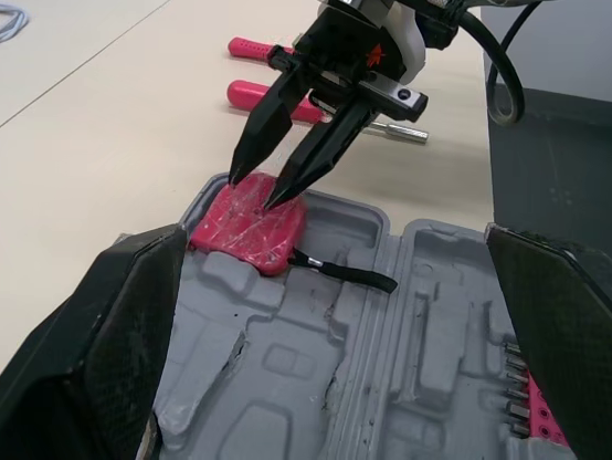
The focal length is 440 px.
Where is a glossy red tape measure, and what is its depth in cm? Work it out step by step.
Position in the image: (250, 230)
Endpoints: (213, 202), (297, 241)
Span in pixels = √((297 − 213)² + (241 − 202)²) = 93 px
Real span ≈ 5.7 cm
Distance from the camera = focal length × real span ÷ span in pixels = 440 × 5.7 ÷ 93 = 27.0 cm
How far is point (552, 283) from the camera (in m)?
0.07
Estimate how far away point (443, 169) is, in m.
0.34
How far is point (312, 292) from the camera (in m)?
0.24
